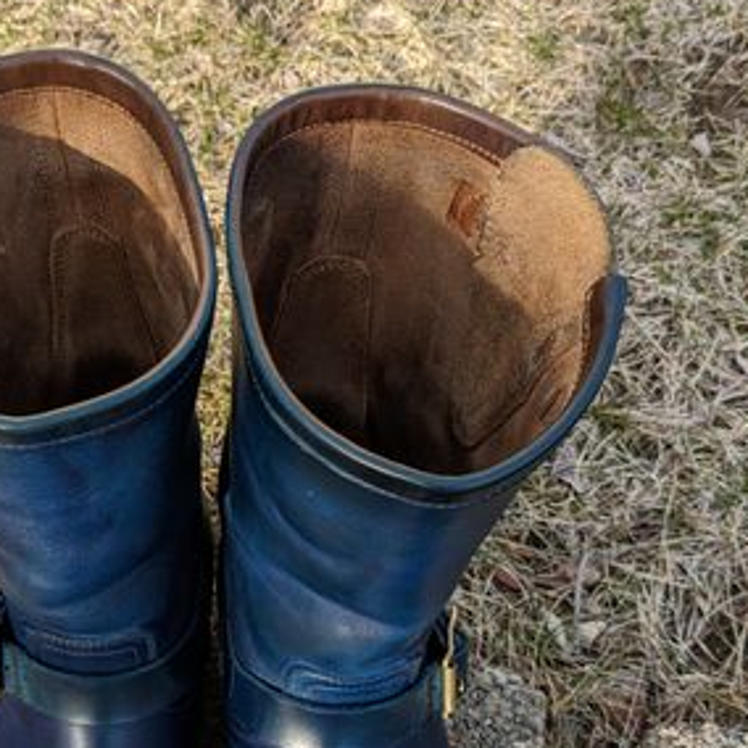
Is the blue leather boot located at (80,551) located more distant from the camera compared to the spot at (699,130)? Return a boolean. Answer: False
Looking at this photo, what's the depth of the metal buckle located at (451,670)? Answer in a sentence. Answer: From the lens, the metal buckle located at (451,670) is about 76.8 cm away.
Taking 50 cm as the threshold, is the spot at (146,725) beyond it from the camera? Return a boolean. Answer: True
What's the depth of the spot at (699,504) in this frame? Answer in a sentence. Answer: The distance between the camera and the spot at (699,504) comes out to 92.9 cm.
